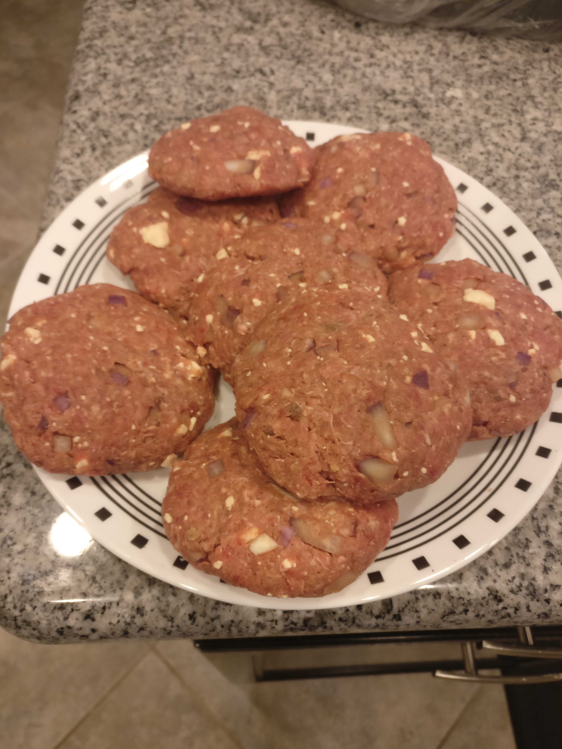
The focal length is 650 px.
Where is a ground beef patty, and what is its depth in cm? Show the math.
Pixel: (347, 398)
Endpoints: (250, 344), (455, 454)
Apparent span = sqrt((455 - 250)**2 + (454 - 344)**2) = 233 px
Physical span ~ 10.3 cm
Depth = focal length * physical span / apparent span = 650 * 10.3 / 233 = 28.7 cm
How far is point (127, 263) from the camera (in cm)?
36.1
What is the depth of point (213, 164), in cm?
34.5
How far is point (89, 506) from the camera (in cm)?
32.7
